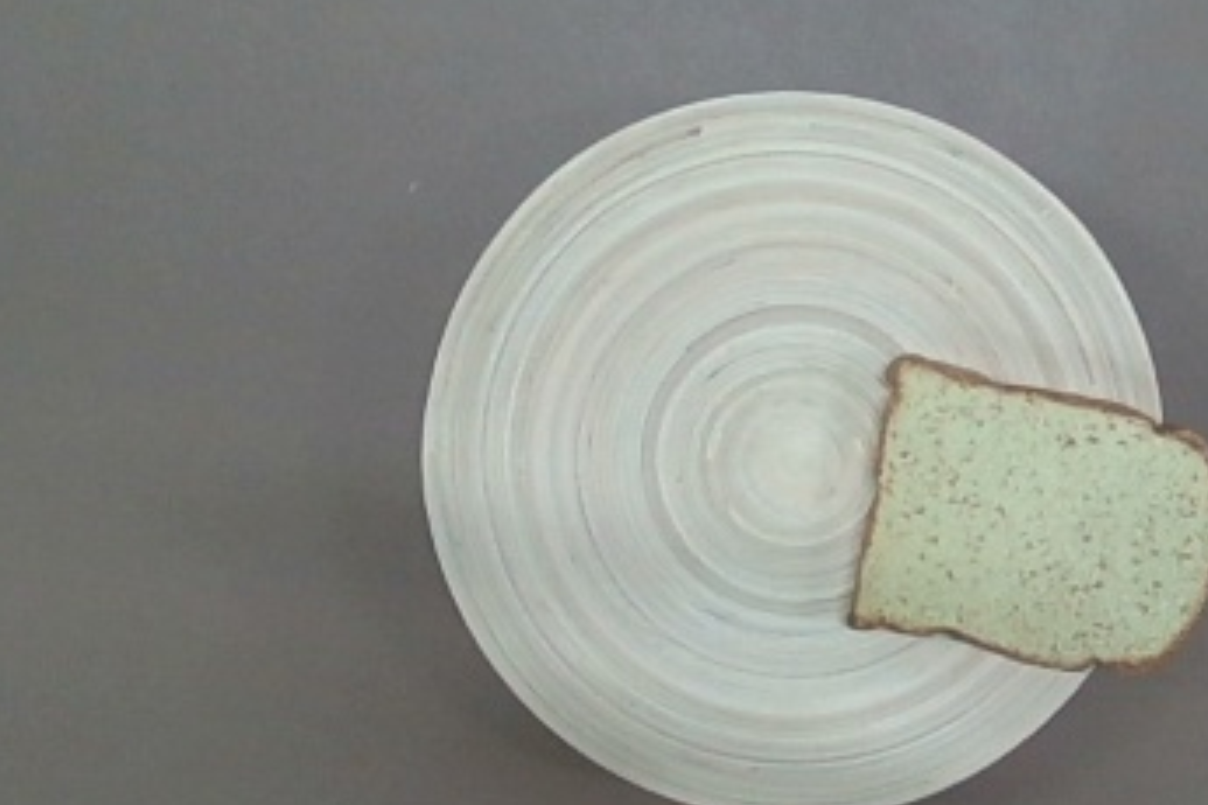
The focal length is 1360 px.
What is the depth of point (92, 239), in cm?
56.5
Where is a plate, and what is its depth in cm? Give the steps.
Position in the image: (695, 488)
Edge pixels: (674, 798), (882, 104)
Size in pixels = √((882 - 674)² + (798 - 104)²) = 724 px
True size ≈ 29.8 cm
Depth = focal length × true size / size in pixels = 1360 × 29.8 / 724 = 56.0 cm
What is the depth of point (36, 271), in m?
0.57
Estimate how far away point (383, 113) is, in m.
0.56
